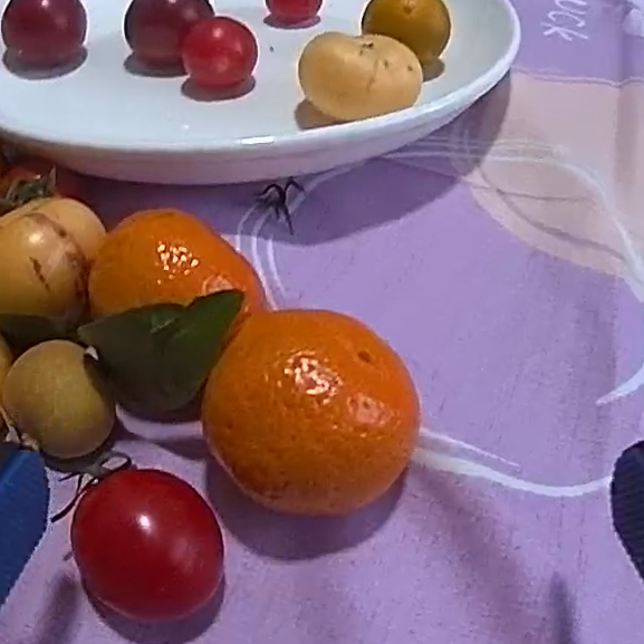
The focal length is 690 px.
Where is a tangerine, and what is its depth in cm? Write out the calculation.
Pixel: (310, 407)
Endpoints: (202, 411), (419, 411)
Apparent span = 419 - 202 = 217 px
Real span ≈ 4.5 cm
Depth = focal length · real span / apparent span = 690 · 4.5 / 217 = 14.3 cm
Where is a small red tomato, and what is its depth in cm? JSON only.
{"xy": [149, 548], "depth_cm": 12.0}
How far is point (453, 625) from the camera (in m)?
0.134
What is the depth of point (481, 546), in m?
0.147
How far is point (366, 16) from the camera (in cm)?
28.1
